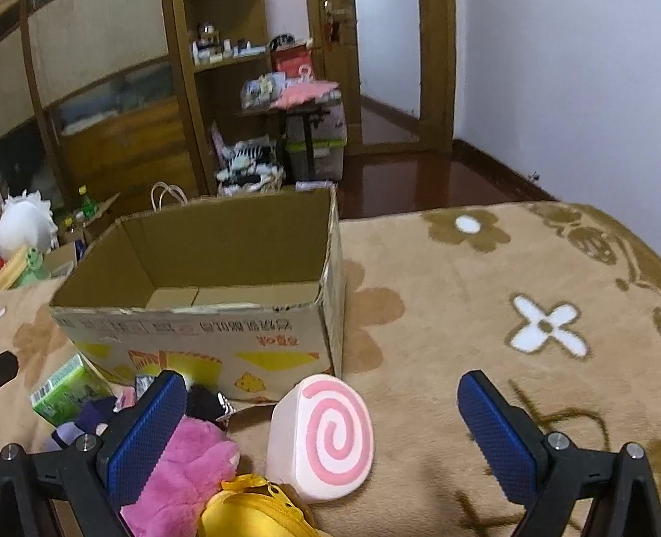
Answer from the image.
- Please determine how far apart the pink plush at (184, 476) and the open cardboard box at (200, 331) are.
- approx. 9.2 centimeters
- Need depth of the pink plush at (184, 476) from the camera.
- approx. 14.5 centimeters
- quick q: the green packet at (64, 393) farther from cam than the surface at (208, 190)? True or false?
- false
- Would you say the open cardboard box at (200, 331) sits under 8 centimeters away from the camera? True or false?
- false
- Give the depth of the yellow plush at (267, 534) relative to the camera.
- approx. 11.6 centimeters
- what is distance of the pink swirl-roll cushion at (325, 440) to the camera
- approx. 16.1 centimeters
- Can you tell me whether the surface at (412, 145) or the surface at (219, 350) is closer to the camera?
- the surface at (219, 350)
